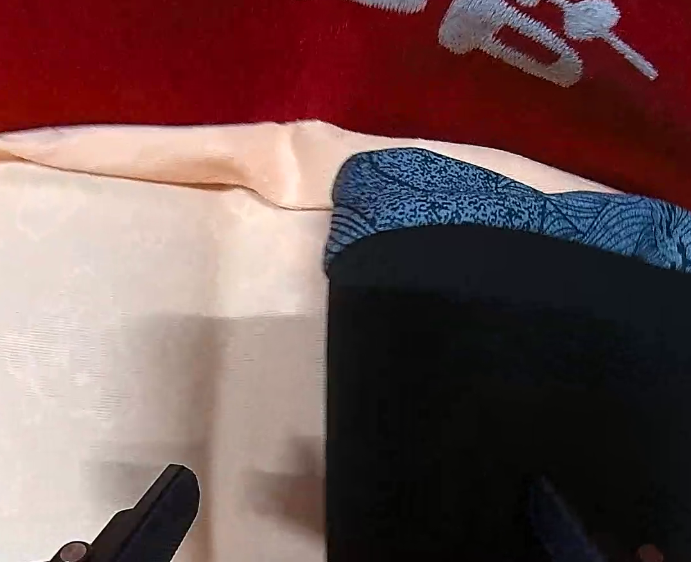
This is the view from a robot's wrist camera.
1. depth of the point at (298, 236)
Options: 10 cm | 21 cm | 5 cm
21 cm
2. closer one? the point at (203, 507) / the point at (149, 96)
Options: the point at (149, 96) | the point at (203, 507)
the point at (203, 507)
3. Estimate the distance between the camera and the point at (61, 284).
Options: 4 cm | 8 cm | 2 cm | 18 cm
18 cm
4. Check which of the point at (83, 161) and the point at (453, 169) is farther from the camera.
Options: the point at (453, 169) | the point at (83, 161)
the point at (83, 161)
